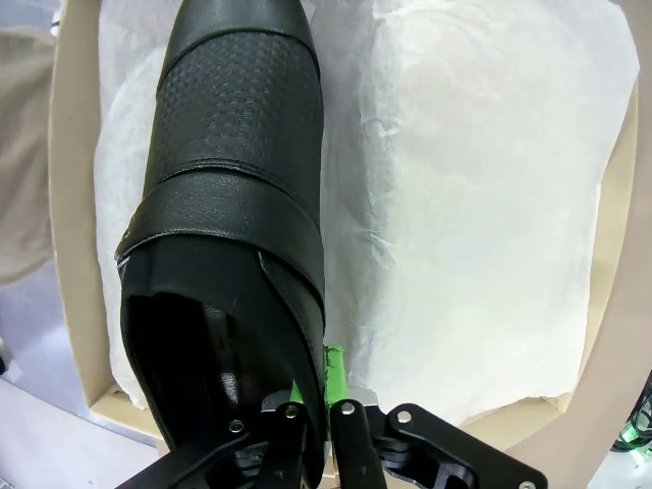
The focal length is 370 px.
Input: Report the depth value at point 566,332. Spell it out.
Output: Two hundred fifty-six millimetres
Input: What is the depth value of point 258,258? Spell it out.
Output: Ninety-five millimetres
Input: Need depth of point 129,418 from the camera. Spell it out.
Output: Two hundred forty-six millimetres
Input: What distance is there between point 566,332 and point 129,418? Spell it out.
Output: Three hundred sixty-three millimetres
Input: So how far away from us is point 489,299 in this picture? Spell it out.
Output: Two hundred nineteen millimetres
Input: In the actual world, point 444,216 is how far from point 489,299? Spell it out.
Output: Seventy-seven millimetres
